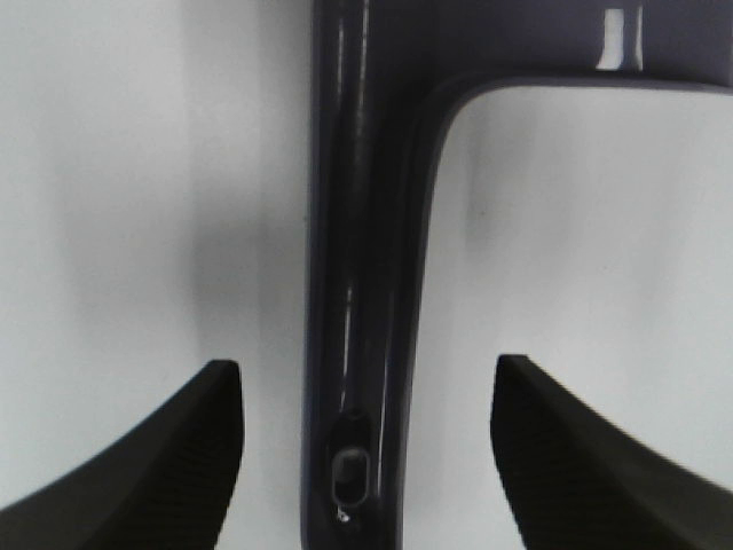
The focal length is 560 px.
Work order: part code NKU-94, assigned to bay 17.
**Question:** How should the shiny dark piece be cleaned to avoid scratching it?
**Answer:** Wipe it gently with a soft, clean cloth.

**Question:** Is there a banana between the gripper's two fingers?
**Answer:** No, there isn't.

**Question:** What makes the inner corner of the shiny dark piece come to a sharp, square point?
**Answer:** It isn't sharp or square; the inner corner is a smooth, rounded curve.

**Question:** the depth at pixel (x=423, y=390)? Tell me briefly.
**Answer:** 7.1 inches.

**Question:** Compute the depth difference, pixel (x=464, y=53) minus pixel (x=513, y=429). Tell me briefly.
**Answer:** Close to 1.7 inches.

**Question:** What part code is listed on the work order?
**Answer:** NKU-94

**Question:** Work out whether the spot at pixel (x=360, y=285) or pixel (x=503, y=473) is the more distant one. Tell me briefly.
**Answer:** I think the spot at pixel (x=360, y=285).

